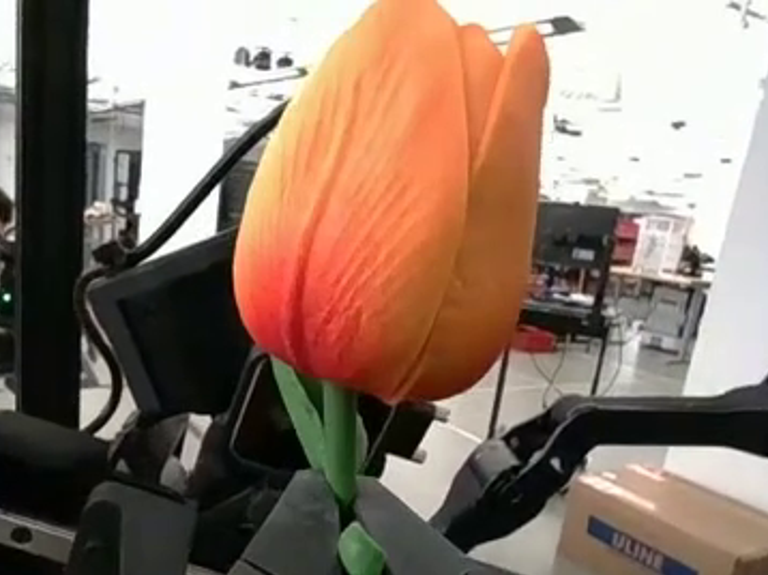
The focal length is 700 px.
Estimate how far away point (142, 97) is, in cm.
394.8
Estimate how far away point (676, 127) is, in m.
3.88
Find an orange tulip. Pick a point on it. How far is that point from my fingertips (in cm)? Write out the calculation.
Where the fingertips would meet: at (348, 513), depth: about 11.0 cm
Orange tulip: at (391, 207), depth: about 8.3 cm
Ahead = object depth - fingertip depth = 8.3 - 11.0 = -2.7 cm
Right of the fingertips: about 0.3 cm
Down from the fingertips: about -4.1 cm
Distance = sqrt(ahead^2 + right^2 + down^2) = sqrt((-2.7)^2 + 0.3^2 + (-4.1)^2) = 4.9 cm
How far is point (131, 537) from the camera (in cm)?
18.0
